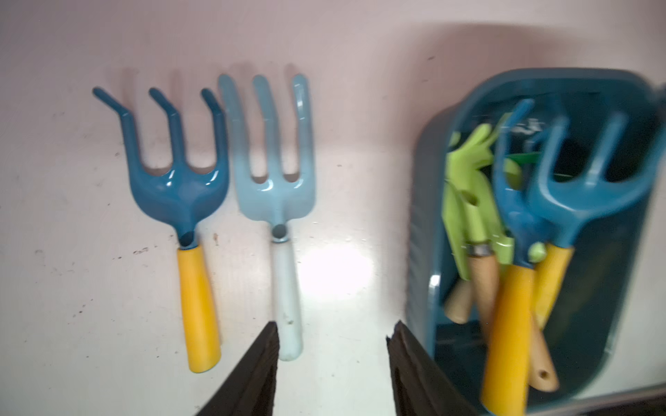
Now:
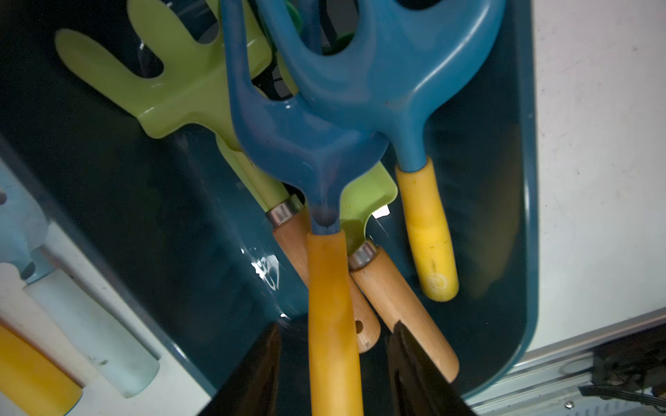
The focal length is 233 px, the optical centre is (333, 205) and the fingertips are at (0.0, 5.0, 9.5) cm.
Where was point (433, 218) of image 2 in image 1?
[557, 277]
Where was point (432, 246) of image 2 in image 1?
[549, 294]
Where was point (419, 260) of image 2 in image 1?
[534, 303]
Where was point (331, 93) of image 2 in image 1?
[552, 199]
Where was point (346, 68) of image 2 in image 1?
[563, 190]
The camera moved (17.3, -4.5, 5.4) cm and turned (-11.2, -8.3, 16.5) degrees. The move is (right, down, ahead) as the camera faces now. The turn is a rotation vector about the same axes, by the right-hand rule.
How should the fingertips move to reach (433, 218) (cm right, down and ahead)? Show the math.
Same point in image 1: (557, 277)
Lens distortion: small
Without the rotation = (557, 277) rotated by (11.2, 8.3, -16.5) degrees = (635, 157)
Shift in x = 635 - 433 = 202 px
Pixels from centre = 635 - 333 = 302 px
Depth = (focal length * move right - pixels from centre * move ahead) / shift = (233 * 17.3 - 302 * 5.4) / 202 = (4030.9 - 1630.8) / 202 = 2400.1 / 202 = 11.9 cm
Right of the camera = (x - centre x) * depth / focal length = (433 - 333) * 11.9 / 233 = 5.1 cm
Down from the camera = (y - centre y) * depth / focal length = (218 - 205) * 11.9 / 233 = 0.7 cm
Offset = (right, down, depth) - fingertips = (5.1, 0.7, 11.9) - (0.0, 5.0, 9.5) = (5.1, -4.3, 2.4) cm
Between the fingers? no
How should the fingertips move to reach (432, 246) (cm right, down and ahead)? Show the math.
Same point in image 1: (549, 294)
Lens distortion: small
Without the rotation = (549, 294) rotated by (11.2, 8.3, -16.5) degrees = (626, 178)
Shift in x = 626 - 432 = 194 px
Pixels from centre = 626 - 333 = 293 px
Depth = (focal length * move right - pixels from centre * move ahead) / shift = (233 * 17.3 - 293 * 5.4) / 194 = (4030.9 - 1582.2) / 194 = 2448.7 / 194 = 12.6 cm
Right of the camera = (x - centre x) * depth / focal length = (432 - 333) * 12.6 / 233 = 5.4 cm
Down from the camera = (y - centre y) * depth / focal length = (246 - 205) * 12.6 / 233 = 2.2 cm
Offset = (right, down, depth) - fingertips = (5.4, 2.2, 12.6) - (0.0, 5.0, 9.5) = (5.4, -2.8, 3.1) cm
Between the fingers? no
